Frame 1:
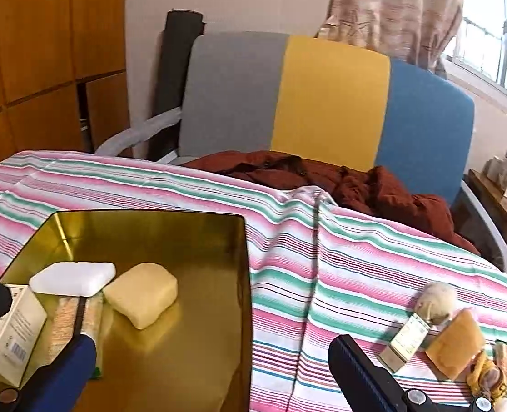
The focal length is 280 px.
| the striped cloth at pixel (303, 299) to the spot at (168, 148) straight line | 106 centimeters |
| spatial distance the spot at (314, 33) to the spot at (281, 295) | 114 centimeters |
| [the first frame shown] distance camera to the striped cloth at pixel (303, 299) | 31 centimeters |
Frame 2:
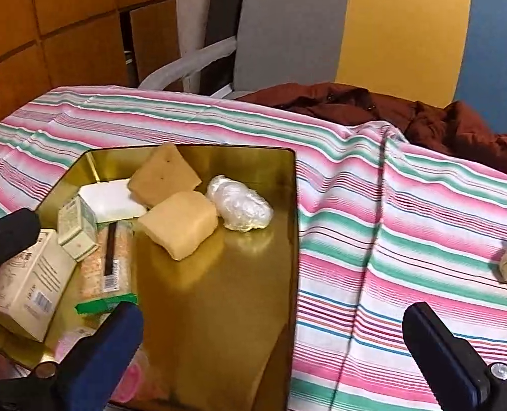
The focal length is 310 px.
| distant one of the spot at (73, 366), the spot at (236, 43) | the spot at (236, 43) |
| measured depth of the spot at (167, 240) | 27 centimeters |
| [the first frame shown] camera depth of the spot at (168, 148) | 120 centimeters |
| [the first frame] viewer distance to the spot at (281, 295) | 31 centimeters |
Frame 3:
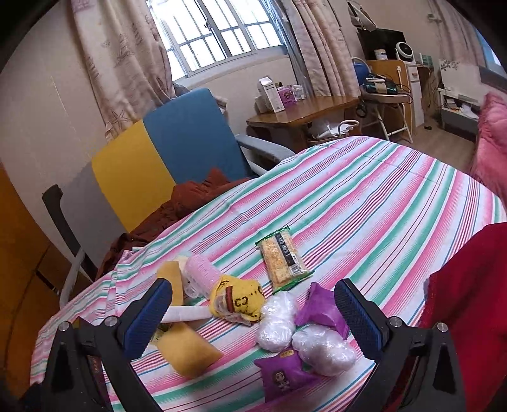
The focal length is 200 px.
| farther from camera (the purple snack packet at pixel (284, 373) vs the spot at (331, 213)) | the spot at (331, 213) |
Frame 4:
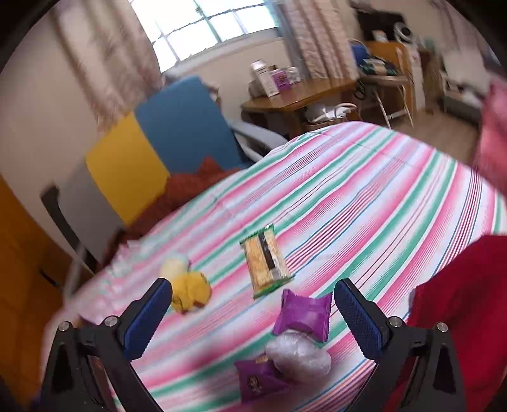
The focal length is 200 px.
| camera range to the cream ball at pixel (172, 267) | 31 centimeters |
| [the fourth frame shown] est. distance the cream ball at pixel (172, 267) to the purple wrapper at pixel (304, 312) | 23 centimeters |
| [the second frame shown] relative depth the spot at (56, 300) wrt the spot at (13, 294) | 5 centimeters |
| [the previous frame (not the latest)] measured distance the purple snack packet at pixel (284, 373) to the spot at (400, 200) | 32 centimeters |
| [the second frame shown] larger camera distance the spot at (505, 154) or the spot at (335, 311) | the spot at (505, 154) |
